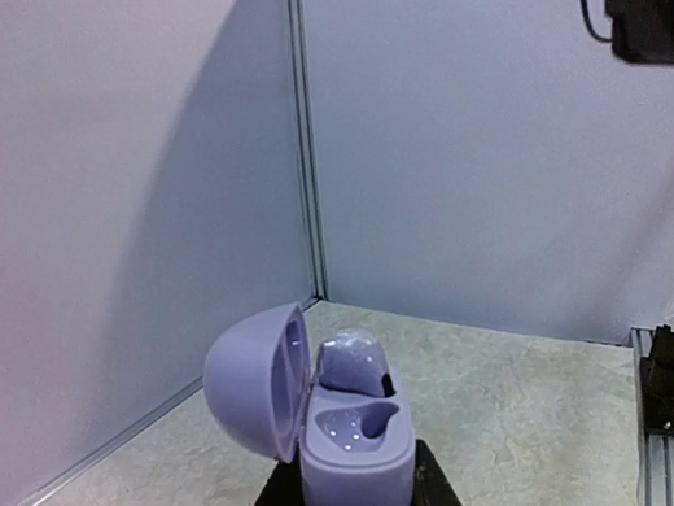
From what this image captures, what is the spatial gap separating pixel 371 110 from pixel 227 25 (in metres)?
0.344

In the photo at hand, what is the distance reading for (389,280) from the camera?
3.282 ft

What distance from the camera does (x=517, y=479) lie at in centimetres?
48.2

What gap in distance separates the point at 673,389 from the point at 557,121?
502 mm

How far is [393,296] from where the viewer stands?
100.9cm

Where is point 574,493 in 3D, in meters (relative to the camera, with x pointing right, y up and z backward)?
(0.289, -0.302, -0.437)

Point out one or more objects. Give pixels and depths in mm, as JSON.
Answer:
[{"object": "charging case", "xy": [355, 467], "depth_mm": 65}, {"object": "seated earbud", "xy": [350, 363], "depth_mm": 90}]

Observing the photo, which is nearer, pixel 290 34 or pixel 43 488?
pixel 43 488

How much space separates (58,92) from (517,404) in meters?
0.811

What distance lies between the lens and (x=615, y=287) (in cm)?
73.5

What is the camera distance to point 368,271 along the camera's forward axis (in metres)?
1.023

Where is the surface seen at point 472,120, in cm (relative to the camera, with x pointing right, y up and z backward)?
(25.7, 25.2, -78.6)

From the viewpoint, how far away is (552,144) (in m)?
0.721

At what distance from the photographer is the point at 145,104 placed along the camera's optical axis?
626 millimetres

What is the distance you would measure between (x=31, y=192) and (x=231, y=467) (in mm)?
459

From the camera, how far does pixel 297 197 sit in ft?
3.321

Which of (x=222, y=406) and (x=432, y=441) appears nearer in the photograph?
(x=222, y=406)
